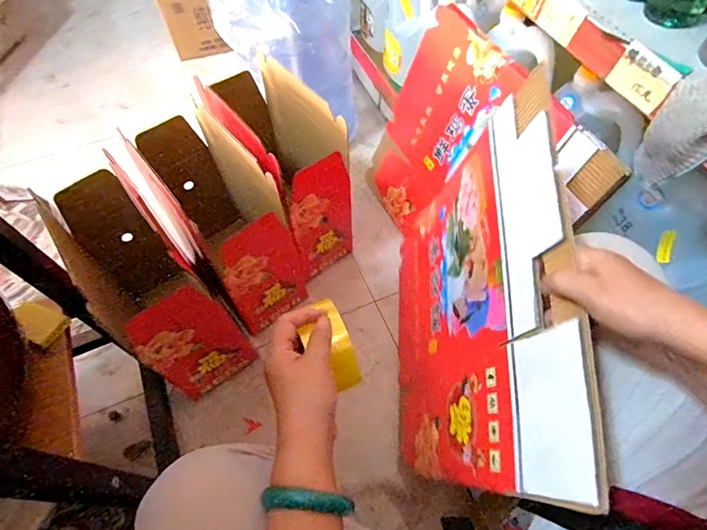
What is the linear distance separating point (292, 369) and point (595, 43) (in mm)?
560

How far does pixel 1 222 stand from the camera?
1.606ft

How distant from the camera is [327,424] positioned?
35.3 centimetres

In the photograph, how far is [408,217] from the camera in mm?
991

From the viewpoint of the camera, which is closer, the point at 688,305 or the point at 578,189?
the point at 688,305

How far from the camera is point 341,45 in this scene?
0.967 m

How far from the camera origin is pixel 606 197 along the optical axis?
0.624 meters

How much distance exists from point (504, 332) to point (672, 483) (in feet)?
0.604

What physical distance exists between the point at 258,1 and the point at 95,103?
0.953m

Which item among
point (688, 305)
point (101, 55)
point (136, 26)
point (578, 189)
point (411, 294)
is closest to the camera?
point (688, 305)

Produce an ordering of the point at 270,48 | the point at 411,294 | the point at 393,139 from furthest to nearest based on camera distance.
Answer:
the point at 393,139 > the point at 270,48 > the point at 411,294

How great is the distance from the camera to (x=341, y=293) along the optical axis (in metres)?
0.964

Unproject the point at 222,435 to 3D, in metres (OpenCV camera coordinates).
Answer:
(-0.240, 0.314, 0.785)

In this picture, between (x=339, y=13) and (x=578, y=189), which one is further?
(x=339, y=13)

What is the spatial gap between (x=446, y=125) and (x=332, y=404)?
67.2cm

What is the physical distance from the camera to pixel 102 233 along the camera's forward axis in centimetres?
79.4

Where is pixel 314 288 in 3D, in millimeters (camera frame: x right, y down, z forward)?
(-89, 53, 978)

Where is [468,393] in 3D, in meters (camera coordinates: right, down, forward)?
(0.136, 0.151, 0.501)

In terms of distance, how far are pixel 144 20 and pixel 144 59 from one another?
0.390 meters

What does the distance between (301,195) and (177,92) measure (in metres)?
1.096

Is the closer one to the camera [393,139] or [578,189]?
[578,189]

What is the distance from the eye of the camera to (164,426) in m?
0.770

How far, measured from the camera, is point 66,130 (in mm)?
1348
